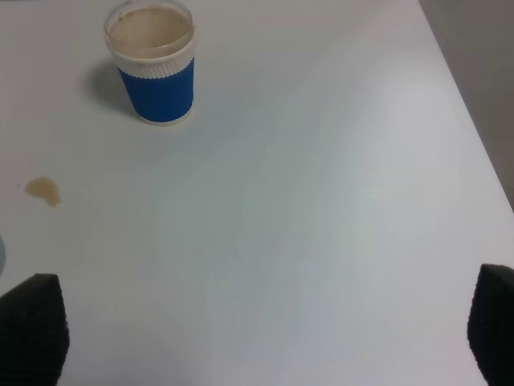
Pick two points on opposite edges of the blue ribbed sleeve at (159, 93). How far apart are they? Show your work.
Actual span ≈ 5.7 cm
Edge pixels: (131, 98), (193, 89)
Span in the image = √((193 − 131)² + (98 − 89)²) = 63 px
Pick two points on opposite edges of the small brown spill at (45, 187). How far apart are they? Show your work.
Actual span ≈ 1.8 cm
Edge pixels: (40, 197), (50, 179)
Span in the image = √((50 − 40)² + (197 − 179)²) = 21 px
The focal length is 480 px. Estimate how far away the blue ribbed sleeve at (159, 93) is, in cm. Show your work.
Depth = focal length × actual span / span in the image = 480 × 5.7 / 63 = 43.4 cm
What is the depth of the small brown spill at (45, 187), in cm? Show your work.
Depth = focal length × actual span / span in the image = 480 × 1.8 / 21 = 41.1 cm
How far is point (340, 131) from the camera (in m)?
0.462
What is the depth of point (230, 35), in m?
0.551
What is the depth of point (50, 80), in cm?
49.5
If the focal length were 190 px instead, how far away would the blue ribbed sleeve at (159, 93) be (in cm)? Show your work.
Depth = focal length × actual span / span in the image = 190 × 5.7 / 63 = 17.2 cm
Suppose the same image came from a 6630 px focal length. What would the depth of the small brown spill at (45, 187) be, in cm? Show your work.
Depth = focal length × actual span / span in the image = 6630 × 1.8 / 21 = 568.3 cm
